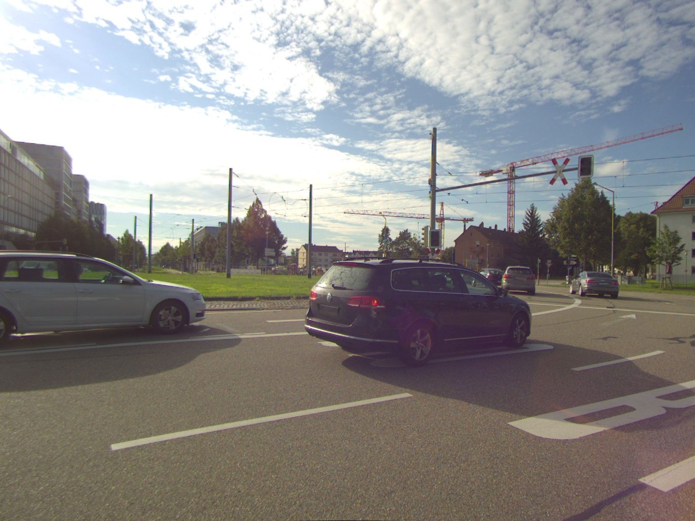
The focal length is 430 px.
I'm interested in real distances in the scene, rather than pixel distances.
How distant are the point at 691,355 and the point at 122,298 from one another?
32.5 feet

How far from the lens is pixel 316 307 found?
209 inches

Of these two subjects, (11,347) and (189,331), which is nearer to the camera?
(11,347)

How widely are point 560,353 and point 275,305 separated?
4.80 meters

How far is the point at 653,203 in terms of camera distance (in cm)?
7402

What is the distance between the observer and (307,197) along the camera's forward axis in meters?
41.0

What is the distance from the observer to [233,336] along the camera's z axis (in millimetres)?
7895

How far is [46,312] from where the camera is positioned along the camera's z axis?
6.95 meters

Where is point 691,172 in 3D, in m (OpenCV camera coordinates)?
(59.51, -14.70, 74.16)

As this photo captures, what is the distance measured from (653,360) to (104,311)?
9171mm

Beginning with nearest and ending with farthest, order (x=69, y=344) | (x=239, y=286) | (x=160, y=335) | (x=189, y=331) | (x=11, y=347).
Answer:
(x=11, y=347)
(x=69, y=344)
(x=160, y=335)
(x=189, y=331)
(x=239, y=286)

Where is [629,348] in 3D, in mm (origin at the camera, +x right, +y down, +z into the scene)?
(5022, 1504, 7618)

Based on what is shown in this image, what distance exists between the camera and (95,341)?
721 centimetres

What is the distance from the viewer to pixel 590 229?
149ft

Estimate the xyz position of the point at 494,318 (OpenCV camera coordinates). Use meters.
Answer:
(2.53, 0.96, 7.36)

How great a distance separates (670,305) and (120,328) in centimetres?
1960

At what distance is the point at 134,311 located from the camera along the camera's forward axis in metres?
7.87

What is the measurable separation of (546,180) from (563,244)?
108 feet

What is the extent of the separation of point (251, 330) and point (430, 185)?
1725 cm

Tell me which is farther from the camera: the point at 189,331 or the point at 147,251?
the point at 147,251

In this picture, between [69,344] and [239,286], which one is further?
[239,286]

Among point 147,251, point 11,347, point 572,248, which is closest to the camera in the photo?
point 11,347

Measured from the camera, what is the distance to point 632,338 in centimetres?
882
